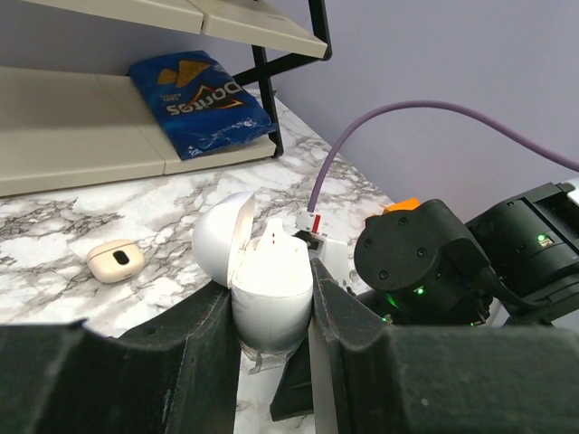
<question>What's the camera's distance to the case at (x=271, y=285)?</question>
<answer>3.9 in</answer>
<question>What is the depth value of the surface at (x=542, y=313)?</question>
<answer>8.8 in</answer>
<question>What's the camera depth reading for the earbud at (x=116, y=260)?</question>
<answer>14.4 in</answer>
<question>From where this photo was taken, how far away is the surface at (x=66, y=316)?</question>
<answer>13.0 in</answer>
